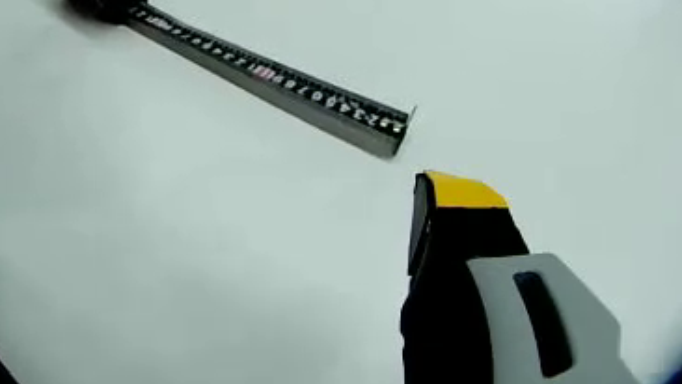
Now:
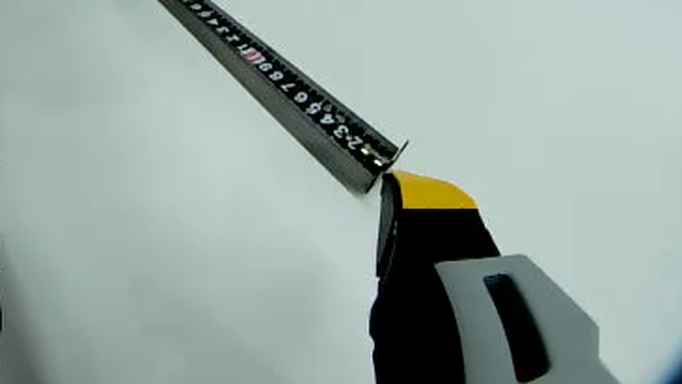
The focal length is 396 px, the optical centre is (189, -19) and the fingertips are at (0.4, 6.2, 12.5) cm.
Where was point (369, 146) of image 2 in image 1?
[385, 119]
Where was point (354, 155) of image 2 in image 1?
[376, 129]
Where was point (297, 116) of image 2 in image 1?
[317, 111]
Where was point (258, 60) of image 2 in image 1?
[269, 75]
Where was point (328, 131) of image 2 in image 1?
[349, 116]
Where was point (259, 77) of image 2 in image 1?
[274, 88]
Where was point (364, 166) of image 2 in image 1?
[387, 135]
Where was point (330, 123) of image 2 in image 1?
[348, 110]
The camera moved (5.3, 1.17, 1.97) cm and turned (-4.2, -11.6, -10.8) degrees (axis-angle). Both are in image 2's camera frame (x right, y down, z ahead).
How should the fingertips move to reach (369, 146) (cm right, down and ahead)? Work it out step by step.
Match in image 1: (385, 119)
Lens distortion: noticeable, but triangulation still works here
With the camera's turn undone = (385, 119) rotated by (4.2, 11.6, 10.8) degrees = (458, 147)
Disparity in x = 458 − 369 = 89 px
Pixels from centre = 458 − 189 = 269 px
Depth = (focal length × move right − pixels from centre × move ahead) ÷ disparity = (396 × 5.3 − 269 × 1.97) ÷ 89 = (2098.8 − 529.93) ÷ 89 = 1568.87 ÷ 89 = 17.6 cm
Right of the camera ≈ 9.3 cm
Down from the camera ≈ 8.5 cm
Offset = (right, down, depth) − fingertips = (9.3, 8.5, 17.6) − (0.4, 6.2, 12.5) = (8.9, 2.3, 5.1) cm
Would the fingertips close on that exact spot? no
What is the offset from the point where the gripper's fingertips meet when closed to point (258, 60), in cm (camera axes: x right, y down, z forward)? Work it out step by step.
Match in image 1: (269, 75)
Lens distortion: small
With the camera's turn undone = (269, 75) rotated by (4.2, 11.6, 10.8) degrees = (337, 71)
Disparity in x = 337 − 258 = 79 px
Pixels from centre = 337 − 189 = 148 px
Depth = (focal length × move right − pixels from centre × move ahead) ÷ disparity = (396 × 5.3 − 148 × 1.97) ÷ 79 = (2098.8 − 291.56) ÷ 79 = 1807.24 ÷ 79 = 22.9 cm
Right of the camera ≈ 4.1 cm
Down from the camera ≈ 4.7 cm
Offset = (right, down, depth) − fingertips = (4.1, 4.7, 22.9) − (0.4, 6.2, 12.5) = (3.7, -1.5, 10.4) cm
Would the fingertips close on that exact spot? no
